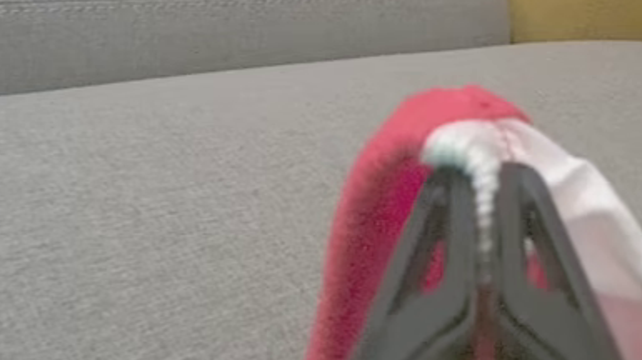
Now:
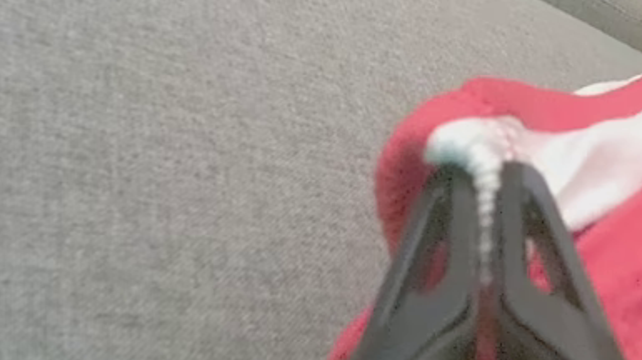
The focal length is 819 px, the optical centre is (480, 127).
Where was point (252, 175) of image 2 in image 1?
out of view
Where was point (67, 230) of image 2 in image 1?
out of view
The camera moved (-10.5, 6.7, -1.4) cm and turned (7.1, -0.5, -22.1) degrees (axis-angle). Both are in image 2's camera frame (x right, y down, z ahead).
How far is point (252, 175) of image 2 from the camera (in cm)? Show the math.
Match in image 1: out of view, so can't triangulate
Depth ~ 17.2 cm
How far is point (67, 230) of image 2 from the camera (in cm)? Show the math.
Match in image 1: out of view, so can't triangulate
Depth ~ 13.5 cm
